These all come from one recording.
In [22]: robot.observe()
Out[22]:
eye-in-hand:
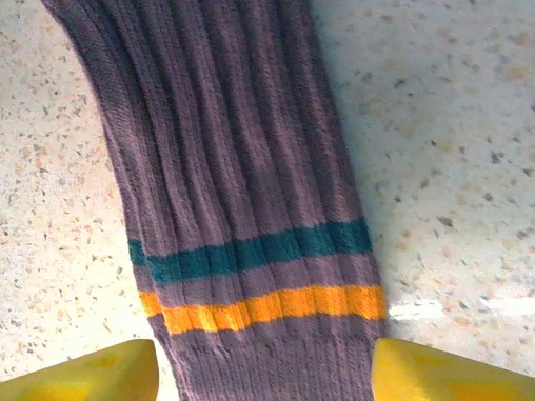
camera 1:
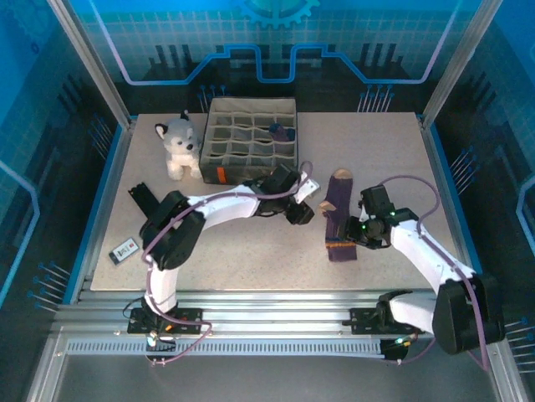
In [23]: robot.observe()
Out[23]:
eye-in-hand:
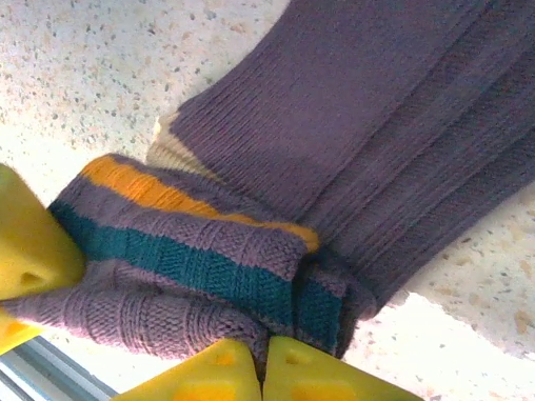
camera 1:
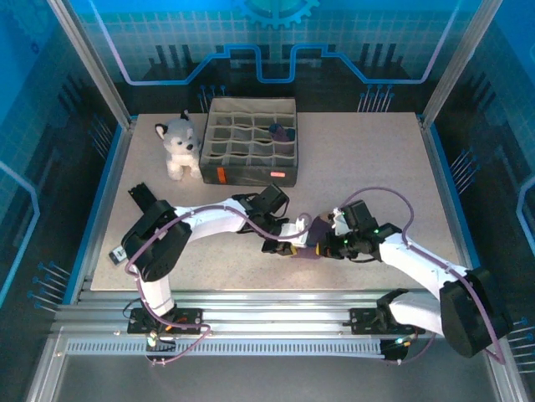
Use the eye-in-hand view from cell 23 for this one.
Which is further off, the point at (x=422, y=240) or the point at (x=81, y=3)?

the point at (x=81, y=3)

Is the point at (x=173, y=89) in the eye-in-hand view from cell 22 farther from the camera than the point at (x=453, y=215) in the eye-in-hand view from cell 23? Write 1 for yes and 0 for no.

1

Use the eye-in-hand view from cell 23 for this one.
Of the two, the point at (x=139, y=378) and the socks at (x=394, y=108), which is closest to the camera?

the socks at (x=394, y=108)

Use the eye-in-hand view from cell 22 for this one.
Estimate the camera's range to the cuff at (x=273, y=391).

13.9 centimeters

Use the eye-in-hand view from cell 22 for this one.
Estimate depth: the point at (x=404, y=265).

13.2 centimeters

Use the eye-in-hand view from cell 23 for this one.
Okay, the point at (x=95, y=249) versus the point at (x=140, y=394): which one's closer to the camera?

the point at (x=140, y=394)

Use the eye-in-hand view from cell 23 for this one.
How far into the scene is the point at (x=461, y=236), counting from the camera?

10.8 centimeters

